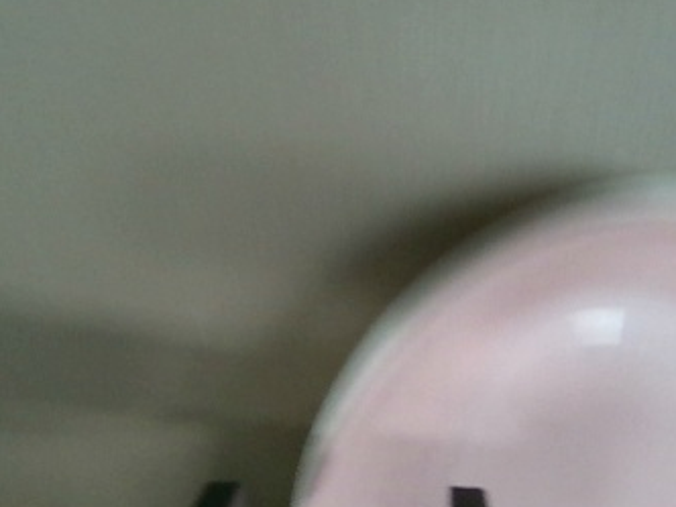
please estimate depth for the spot at x=125, y=80
In cm, please.
=> ~19.5 cm
How far away does the spot at x=534, y=302 sit from the point where this was shot, in cm?
=> ~20.5 cm
Guess how far the spot at x=170, y=35 is from the lens. In cm, please.
=> ~19.5 cm
